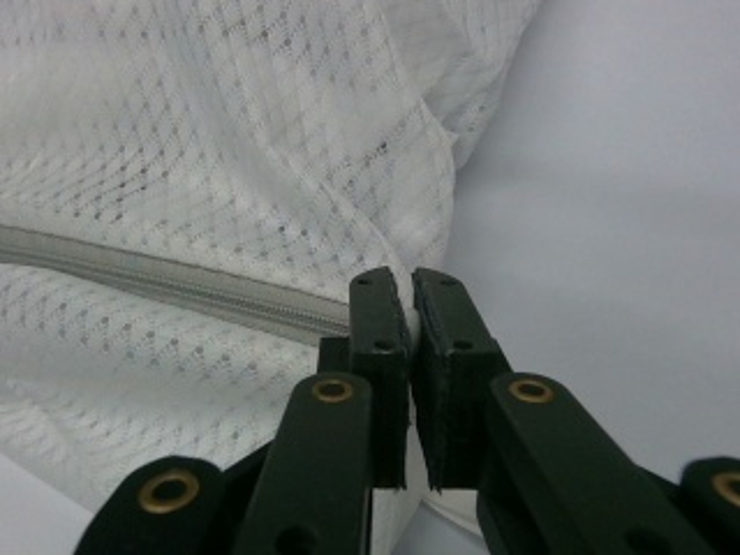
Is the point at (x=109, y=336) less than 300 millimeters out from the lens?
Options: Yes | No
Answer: Yes
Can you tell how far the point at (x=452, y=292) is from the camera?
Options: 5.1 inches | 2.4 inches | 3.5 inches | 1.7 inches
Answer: 3.5 inches
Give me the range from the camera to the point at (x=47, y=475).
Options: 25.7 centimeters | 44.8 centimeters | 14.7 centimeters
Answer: 14.7 centimeters
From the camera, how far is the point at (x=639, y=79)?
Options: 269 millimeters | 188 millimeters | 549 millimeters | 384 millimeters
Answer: 188 millimeters
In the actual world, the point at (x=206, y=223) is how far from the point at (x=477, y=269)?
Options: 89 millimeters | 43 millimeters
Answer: 89 millimeters
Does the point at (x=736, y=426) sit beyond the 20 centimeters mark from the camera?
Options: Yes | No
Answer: No
